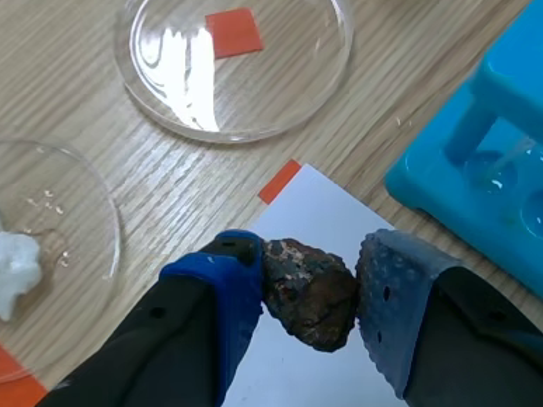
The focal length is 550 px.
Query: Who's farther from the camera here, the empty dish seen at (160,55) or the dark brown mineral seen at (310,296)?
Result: Looks like the empty dish.
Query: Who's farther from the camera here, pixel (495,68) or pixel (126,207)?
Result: Looks like pixel (126,207).
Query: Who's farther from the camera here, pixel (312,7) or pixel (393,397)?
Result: Looks like pixel (312,7).
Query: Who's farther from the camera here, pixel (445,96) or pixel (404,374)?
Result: Looks like pixel (445,96).
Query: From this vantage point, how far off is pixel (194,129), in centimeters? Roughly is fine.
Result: Roughly 21 centimetres from the viewpoint.
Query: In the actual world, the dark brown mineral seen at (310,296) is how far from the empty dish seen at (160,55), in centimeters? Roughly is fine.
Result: Roughly 14 centimetres in a straight line.
